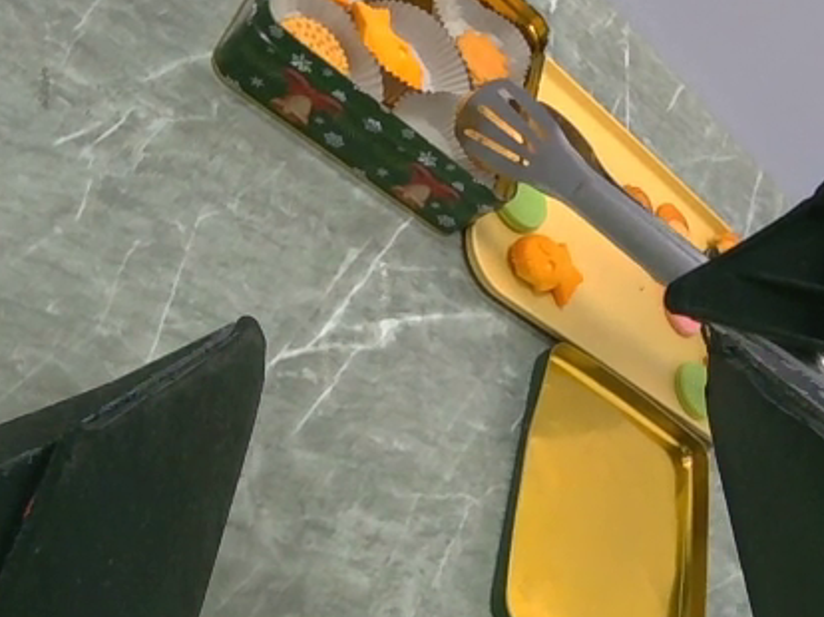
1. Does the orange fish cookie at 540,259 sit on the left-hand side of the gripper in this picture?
No.
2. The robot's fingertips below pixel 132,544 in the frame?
No.
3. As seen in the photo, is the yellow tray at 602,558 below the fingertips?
Yes.
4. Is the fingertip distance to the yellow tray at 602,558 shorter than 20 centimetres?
No.
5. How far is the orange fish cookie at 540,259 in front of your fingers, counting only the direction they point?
Along the gripper's pointing direction, the orange fish cookie at 540,259 lies ahead of the fingertips by 23.5 centimetres.
